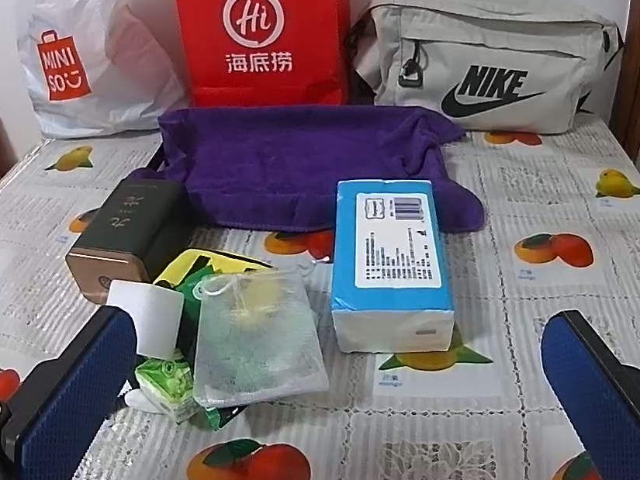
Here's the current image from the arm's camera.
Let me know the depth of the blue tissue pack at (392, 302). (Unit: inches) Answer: 13.0 in.
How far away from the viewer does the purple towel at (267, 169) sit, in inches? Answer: 22.9 in.
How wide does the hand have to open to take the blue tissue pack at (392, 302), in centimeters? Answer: 8.8 cm.
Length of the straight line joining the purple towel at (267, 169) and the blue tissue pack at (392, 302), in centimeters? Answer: 29.6 cm.
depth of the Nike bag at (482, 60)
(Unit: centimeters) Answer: 60.2 cm.
